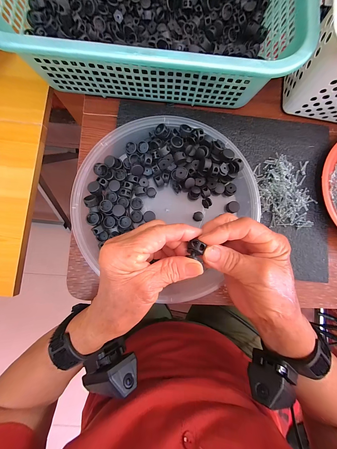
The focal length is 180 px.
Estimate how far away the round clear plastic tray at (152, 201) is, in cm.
24.4
